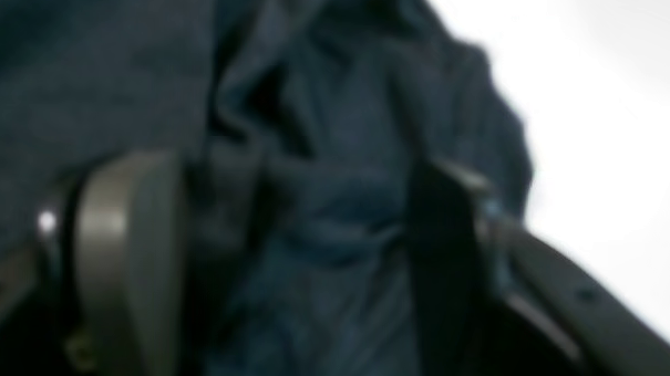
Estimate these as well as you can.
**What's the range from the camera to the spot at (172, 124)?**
About 131 millimeters.

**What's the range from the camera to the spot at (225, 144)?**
About 135 millimeters.

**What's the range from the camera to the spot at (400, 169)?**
About 152 millimeters.

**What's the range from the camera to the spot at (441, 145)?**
About 156 millimeters.

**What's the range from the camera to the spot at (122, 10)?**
About 137 millimeters.

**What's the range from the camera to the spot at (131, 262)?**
About 80 millimeters.

